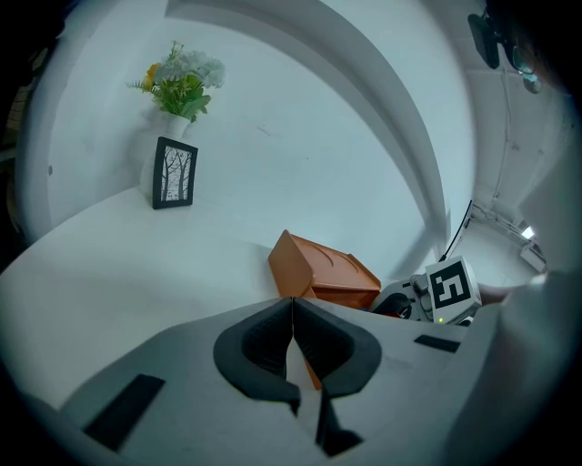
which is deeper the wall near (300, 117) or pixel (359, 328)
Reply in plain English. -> Farther: the wall near (300, 117)
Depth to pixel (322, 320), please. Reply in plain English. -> Depth: 7 centimetres.
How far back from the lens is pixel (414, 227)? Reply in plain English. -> Somewhere near 118 centimetres.
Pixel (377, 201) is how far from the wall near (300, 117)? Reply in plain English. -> About 68 centimetres apart.
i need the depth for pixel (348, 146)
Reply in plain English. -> Maybe 56 centimetres.
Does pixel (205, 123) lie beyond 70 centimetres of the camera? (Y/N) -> N
